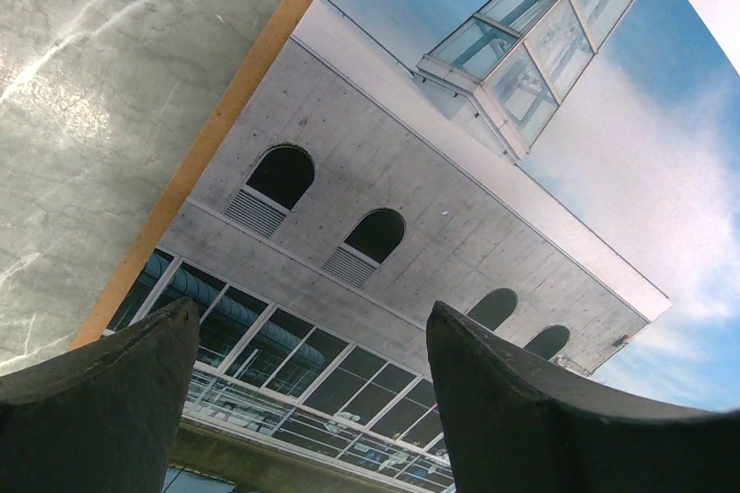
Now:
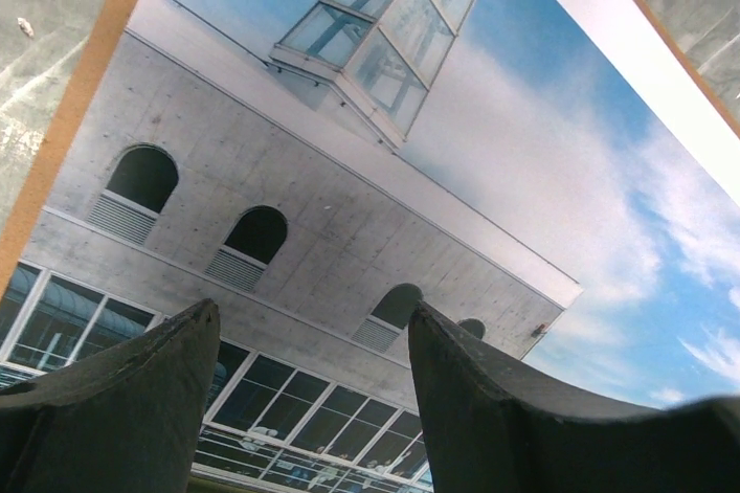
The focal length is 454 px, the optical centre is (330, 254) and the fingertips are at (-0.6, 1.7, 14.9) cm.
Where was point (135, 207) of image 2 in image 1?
[269, 203]
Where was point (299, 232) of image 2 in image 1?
[415, 235]
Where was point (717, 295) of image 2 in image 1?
out of view
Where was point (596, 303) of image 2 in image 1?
[682, 318]
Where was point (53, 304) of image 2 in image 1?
[180, 288]
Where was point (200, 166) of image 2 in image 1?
[335, 168]
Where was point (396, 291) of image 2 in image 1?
[493, 295]
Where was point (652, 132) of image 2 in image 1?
out of view
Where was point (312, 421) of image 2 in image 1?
[393, 410]
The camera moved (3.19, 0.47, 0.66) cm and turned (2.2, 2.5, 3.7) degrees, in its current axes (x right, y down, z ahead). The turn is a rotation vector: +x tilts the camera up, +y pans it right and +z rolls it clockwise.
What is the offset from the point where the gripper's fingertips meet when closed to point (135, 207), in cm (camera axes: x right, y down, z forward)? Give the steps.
Same point in image 1: (269, 203)
Lens distortion: small
Corrected for the turn = (269, 203) rotated by (-2.2, -2.5, -3.7) degrees = (246, 225)
Shift in x = 246 - 135 = 111 px
Pixels from centre = 246 - 330 = -84 px
Depth = (focal length * move right - pixels from centre * move ahead) / shift = (454 * 3.19 - (-84) * 0.66) / 111 = (1448.26 - (-55.44)) / 111 = 1503.7 / 111 = 13.5 cm
Right of the camera = (x - centre x) * depth / focal length = (135 - 330) * 13.5 / 454 = -5.8 cm
Down from the camera = (y - centre y) * depth / focal length = (207 - 254) * 13.5 / 454 = -1.4 cm
Offset = (right, down, depth) - fingertips = (-5.8, -1.4, 13.5) - (-0.6, 1.7, 14.9) = (-5.2, -3.1, -1.4) cm
Is that point where the fingertips would close? no
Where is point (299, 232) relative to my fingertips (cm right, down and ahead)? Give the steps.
Same point in image 1: (415, 235)
Lens distortion: small
Corrected for the turn = (415, 235) rotated by (-2.2, -2.5, -3.7) degrees = (394, 248)
Shift in x = 394 - 299 = 95 px
Pixels from centre = 394 - 330 = 64 px
Depth = (focal length * move right - pixels from centre * move ahead) / shift = (454 * 3.19 - 64 * 0.66) / 95 = (1448.26 - 42.24) / 95 = 1406.02 / 95 = 14.8 cm
Right of the camera = (x - centre x) * depth / focal length = (299 - 330) * 14.8 / 454 = -1.0 cm
Down from the camera = (y - centre y) * depth / focal length = (232 - 254) * 14.8 / 454 = -0.7 cm
Offset = (right, down, depth) - fingertips = (-1.0, -0.7, 14.8) - (-0.6, 1.7, 14.9) = (-0.4, -2.4, -0.1) cm
Is that point where the fingertips would close? no
